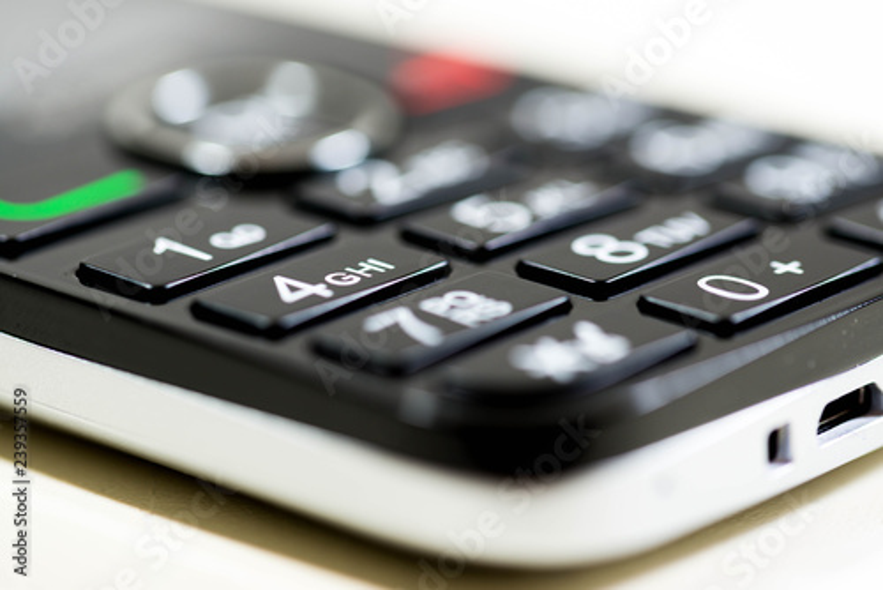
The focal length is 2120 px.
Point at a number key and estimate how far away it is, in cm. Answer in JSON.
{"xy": [198, 249], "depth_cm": 10.9}
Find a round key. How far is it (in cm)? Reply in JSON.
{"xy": [255, 119], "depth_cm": 13.2}
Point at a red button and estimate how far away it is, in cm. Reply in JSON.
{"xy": [444, 82], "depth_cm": 14.3}
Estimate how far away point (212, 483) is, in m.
0.102
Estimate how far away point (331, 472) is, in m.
0.096
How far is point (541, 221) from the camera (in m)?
0.114
